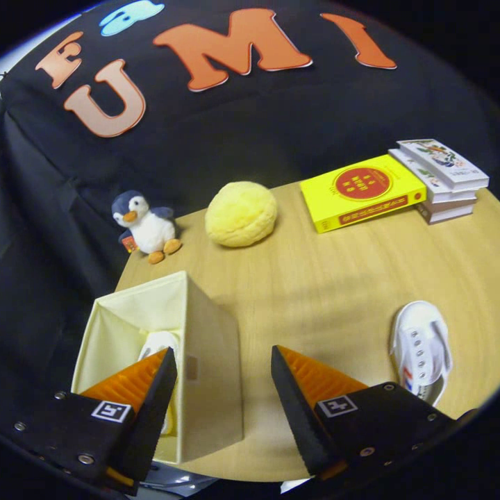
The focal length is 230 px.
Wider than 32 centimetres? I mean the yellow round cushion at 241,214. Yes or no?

no

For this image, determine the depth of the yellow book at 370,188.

36.5 centimetres

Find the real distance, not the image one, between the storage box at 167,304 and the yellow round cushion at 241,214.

24.2 centimetres

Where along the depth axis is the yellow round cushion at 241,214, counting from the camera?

42.8 centimetres

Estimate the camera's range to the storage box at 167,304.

29.6 centimetres

